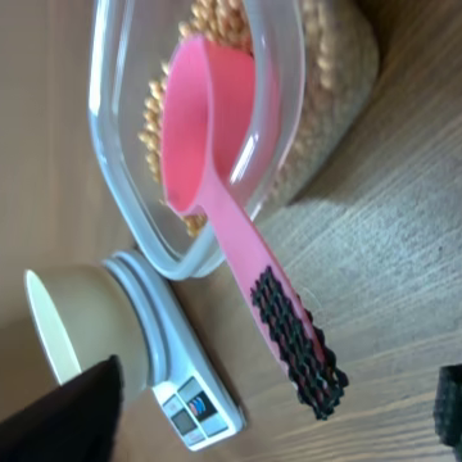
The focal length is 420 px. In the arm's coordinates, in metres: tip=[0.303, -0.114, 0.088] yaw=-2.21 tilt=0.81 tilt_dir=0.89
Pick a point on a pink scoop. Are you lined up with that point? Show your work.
Pink scoop: pixel (190, 149)
Where the gripper would land, going straight down: (313, 364)
Error right in the image: about -0.122 m
Error up in the image: about 0.029 m
Image right, in the arm's axes = (cos(yaw), sin(yaw)) = (cos(-2.21), sin(-2.21)) = (-0.597, -0.803)
Image up, in the arm's axes = (-sin(yaw), cos(yaw)) = (0.803, -0.597)
Move = error right * image right + error up * image up = -0.122 * (-0.597, -0.803) + 0.029 * (0.803, -0.597) = (0.096, 0.081) m
New position = tip + move = (0.303, -0.114) + (0.096, 0.081) = (0.399, -0.033) m
Distance to move = sqrt(0.096^2 + 0.081^2) = 0.126 m
Lined up (within 0.02 m)? 0.126 >= 0.02, so no
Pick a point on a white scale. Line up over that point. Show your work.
White scale: pixel (204, 415)
Where the gripper would land, going straight down: (313, 364)
Error right in the image: about -0.212 m
Error up in the image: about -0.241 m
Image right, in the arm's axes = (cos(yaw), sin(yaw)) = (cos(-2.21), sin(-2.21)) = (-0.597, -0.803)
Image up, in the arm's axes = (-sin(yaw), cos(yaw)) = (0.803, -0.597)
Move = error right * image right + error up * image up = -0.212 * (-0.597, -0.803) + (-0.241) * (0.803, -0.597) = (-0.067, 0.314) m
New position = tip + move = (0.303, -0.114) + (-0.067, 0.314) = (0.236, 0.200) m
Distance to move = sqrt((-0.067)^2 + 0.314^2) = 0.321 m
Lined up already (within 0.02 m)? 0.321 >= 0.02, so no
